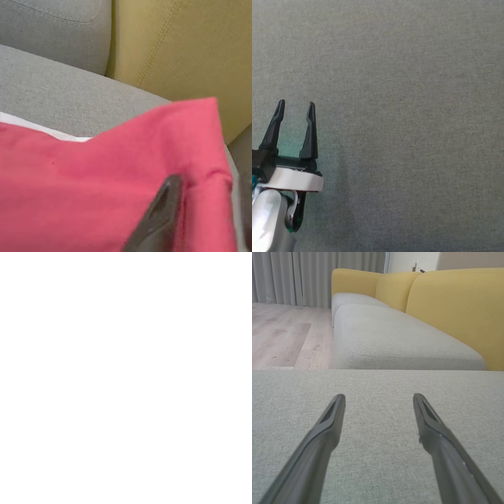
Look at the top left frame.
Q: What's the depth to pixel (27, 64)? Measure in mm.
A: Roughly 318 mm
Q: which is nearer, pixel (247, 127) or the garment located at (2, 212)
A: The garment located at (2, 212)
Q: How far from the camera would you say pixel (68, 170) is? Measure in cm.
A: Roughly 19 cm
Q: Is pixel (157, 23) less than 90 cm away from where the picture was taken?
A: Yes
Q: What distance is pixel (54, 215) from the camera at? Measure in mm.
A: Roughly 163 mm
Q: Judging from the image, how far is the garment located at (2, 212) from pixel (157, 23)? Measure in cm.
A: Roughly 35 cm
